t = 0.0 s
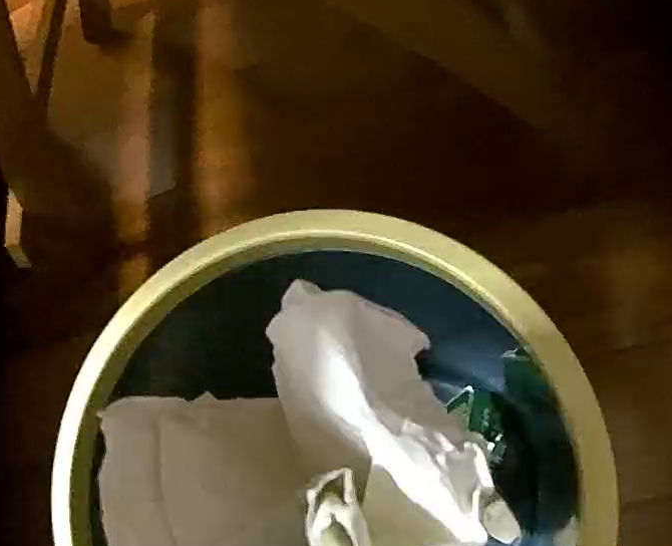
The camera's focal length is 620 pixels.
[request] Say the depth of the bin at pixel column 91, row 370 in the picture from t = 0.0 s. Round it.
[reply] 10 in
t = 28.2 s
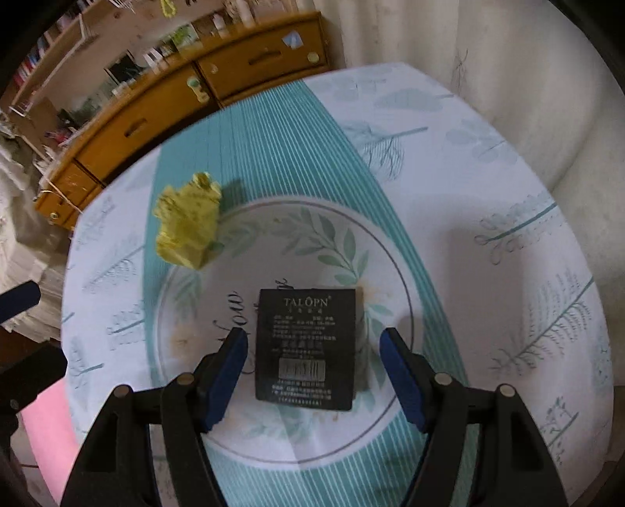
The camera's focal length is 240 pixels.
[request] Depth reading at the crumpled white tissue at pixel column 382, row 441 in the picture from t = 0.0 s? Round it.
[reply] 4 in
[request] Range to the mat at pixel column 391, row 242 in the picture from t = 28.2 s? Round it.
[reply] 6 in
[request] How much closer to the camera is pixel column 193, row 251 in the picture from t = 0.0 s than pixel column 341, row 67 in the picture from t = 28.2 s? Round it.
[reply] 9 in
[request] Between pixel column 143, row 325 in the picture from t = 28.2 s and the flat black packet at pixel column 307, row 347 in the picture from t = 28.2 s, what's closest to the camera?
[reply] the flat black packet at pixel column 307, row 347 in the picture from t = 28.2 s
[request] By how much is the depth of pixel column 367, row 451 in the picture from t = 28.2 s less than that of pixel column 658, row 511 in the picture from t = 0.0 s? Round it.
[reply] 10 in
